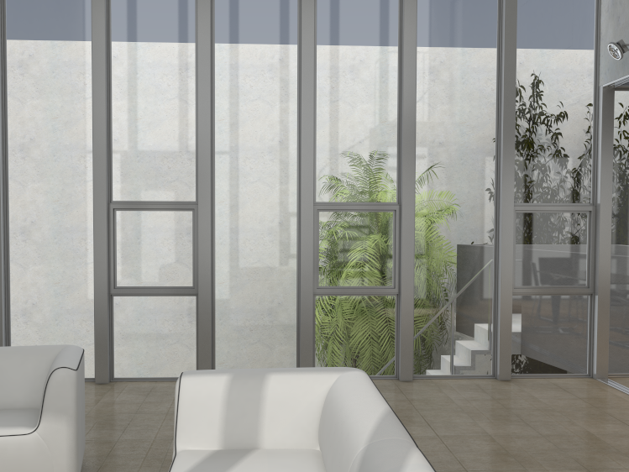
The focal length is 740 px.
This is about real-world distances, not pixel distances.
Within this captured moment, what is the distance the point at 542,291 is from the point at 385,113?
2190 millimetres

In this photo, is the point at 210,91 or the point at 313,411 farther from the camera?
the point at 210,91

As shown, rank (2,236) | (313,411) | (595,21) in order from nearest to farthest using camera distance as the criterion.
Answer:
1. (313,411)
2. (2,236)
3. (595,21)

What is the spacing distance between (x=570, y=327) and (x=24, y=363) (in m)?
4.91

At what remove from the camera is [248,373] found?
3.63 meters

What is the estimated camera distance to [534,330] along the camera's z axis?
6959 millimetres

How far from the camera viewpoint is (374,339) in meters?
6.86

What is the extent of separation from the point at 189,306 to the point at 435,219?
94.0 inches

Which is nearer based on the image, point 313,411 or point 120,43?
point 313,411

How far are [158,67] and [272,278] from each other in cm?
215

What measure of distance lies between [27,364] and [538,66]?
511 cm

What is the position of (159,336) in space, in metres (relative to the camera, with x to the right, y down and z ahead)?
(-1.40, 0.91, 6.72)

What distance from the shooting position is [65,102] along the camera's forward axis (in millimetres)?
6620

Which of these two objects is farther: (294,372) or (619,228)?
(619,228)

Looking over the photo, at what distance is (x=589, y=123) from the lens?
6.96 meters

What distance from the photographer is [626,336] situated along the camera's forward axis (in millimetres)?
7023

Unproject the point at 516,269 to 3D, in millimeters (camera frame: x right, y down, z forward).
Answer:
(1871, 309, 6936)

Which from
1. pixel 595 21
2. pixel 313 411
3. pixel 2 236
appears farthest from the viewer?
pixel 595 21

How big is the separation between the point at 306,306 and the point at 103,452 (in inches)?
99.6

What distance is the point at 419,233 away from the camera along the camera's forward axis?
22.5 feet

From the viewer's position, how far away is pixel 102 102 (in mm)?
6532

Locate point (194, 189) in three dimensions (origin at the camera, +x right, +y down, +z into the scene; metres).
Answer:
(-1.08, -0.42, 6.71)

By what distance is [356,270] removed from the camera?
22.4ft
